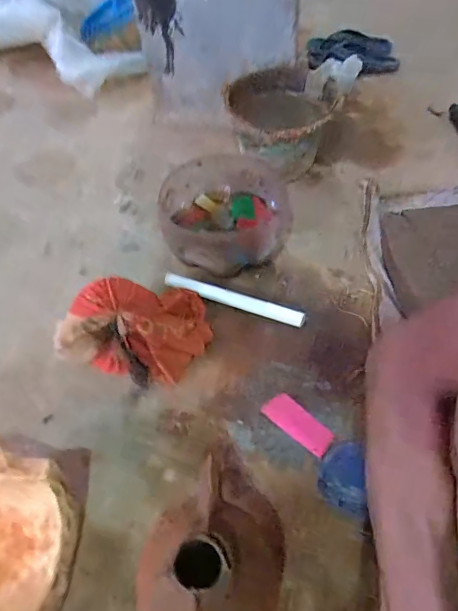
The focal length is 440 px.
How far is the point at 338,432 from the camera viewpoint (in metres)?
0.632

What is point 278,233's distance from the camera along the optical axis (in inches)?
34.57

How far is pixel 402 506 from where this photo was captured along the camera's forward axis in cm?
33.1

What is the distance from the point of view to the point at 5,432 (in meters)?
0.664

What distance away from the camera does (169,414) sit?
0.665 meters

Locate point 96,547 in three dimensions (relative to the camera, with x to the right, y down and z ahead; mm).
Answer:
(-174, 316, 569)

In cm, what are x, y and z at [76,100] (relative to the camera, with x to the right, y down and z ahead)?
(-44.2, -59.3, 125.8)

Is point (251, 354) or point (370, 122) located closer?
point (251, 354)

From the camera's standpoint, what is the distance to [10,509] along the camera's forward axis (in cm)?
55.9

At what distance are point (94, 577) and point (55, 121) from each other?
121.2 cm

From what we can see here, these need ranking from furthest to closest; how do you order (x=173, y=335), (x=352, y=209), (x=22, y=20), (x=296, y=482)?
(x=22, y=20), (x=352, y=209), (x=173, y=335), (x=296, y=482)

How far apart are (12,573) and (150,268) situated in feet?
1.772

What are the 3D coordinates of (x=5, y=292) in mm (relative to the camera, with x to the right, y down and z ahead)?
(-426, -26, 829)

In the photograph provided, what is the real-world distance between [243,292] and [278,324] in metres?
0.089

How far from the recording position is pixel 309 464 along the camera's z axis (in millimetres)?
610

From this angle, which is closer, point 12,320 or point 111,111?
point 12,320

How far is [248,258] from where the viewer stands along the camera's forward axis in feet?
2.502

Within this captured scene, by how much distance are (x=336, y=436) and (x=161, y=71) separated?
0.959 m

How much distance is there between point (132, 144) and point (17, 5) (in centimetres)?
50.3

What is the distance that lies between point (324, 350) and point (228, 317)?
0.564ft

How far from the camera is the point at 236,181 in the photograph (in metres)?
0.930

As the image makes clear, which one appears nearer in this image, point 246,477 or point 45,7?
point 246,477

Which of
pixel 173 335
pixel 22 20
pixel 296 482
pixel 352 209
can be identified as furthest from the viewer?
pixel 22 20
